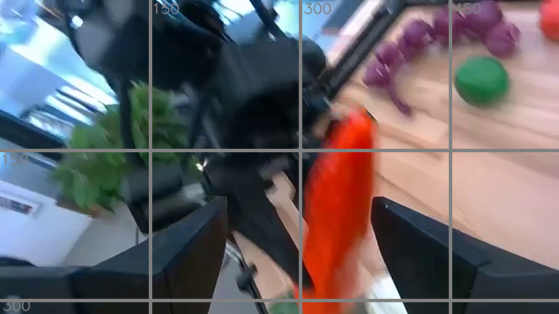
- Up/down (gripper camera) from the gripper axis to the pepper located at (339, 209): down
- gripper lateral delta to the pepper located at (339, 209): right: 2.0cm
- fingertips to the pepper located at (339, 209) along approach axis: 2.5cm
